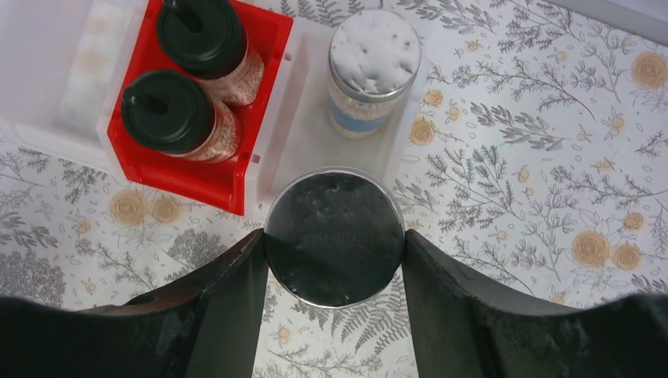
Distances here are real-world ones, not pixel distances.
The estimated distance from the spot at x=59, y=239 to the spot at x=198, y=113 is 24.8 centimetres.
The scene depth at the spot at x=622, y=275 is 36.4 centimetres.
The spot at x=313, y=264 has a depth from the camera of 13.5 centimetres.
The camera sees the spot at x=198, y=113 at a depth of 25.3 centimetres.
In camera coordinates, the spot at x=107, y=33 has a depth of 35.9 centimetres.
